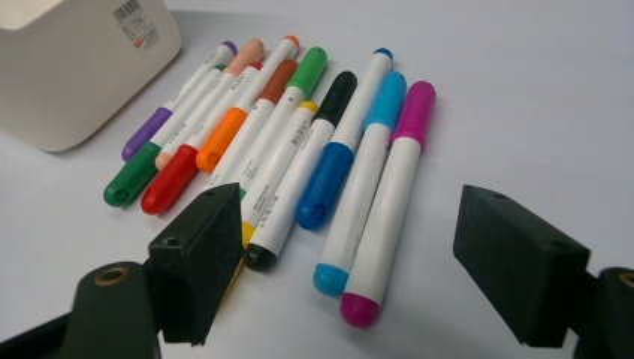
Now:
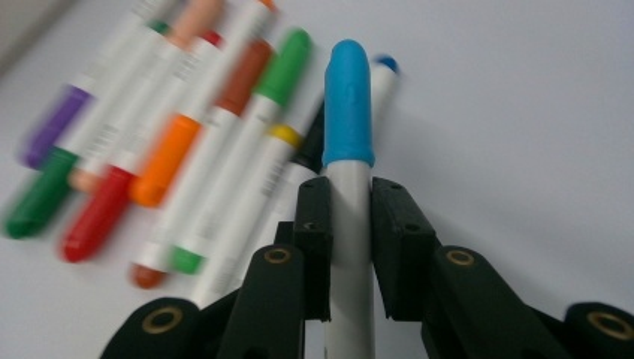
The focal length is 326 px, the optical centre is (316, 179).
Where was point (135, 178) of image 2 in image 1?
[200, 152]
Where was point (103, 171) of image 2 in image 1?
[178, 150]
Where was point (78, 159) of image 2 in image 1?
[162, 148]
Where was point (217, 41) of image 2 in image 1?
[259, 66]
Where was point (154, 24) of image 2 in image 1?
[217, 66]
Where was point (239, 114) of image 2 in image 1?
[275, 101]
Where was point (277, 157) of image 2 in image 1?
[303, 119]
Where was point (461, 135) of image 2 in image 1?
[451, 86]
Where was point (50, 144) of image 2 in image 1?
[143, 142]
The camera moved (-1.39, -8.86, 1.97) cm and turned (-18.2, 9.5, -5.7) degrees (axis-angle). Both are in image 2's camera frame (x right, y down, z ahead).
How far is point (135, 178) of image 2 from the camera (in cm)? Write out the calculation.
In image 1: (200, 152)
Lens distortion: small
Without the rotation = (200, 152) rotated by (18.2, -9.5, 5.7) degrees = (129, 17)
Disparity in y = 17 - 178 = -161 px
Pixels from centre = 17 - 179 = -162 px
Depth = (focal length * move down - pixels from centre * move ahead) / disparity = (326 * (-8.86) - (-162) * 1.97) / (-161) = (-2888.36 - (-319.14)) / (-161) = -2569.22 / (-161) = 16.0 cm
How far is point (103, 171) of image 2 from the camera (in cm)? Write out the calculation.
In image 1: (178, 150)
Lens distortion: small
Without the rotation = (178, 150) rotated by (18.2, -9.5, 5.7) degrees = (101, 10)
Disparity in y = 10 - 171 = -161 px
Pixels from centre = 10 - 179 = -169 px
Depth = (focal length * move down - pixels from centre * move ahead) / disparity = (326 * (-8.86) - (-169) * 1.97) / (-161) = (-2888.36 - (-332.93)) / (-161) = -2555.43 / (-161) = 15.9 cm
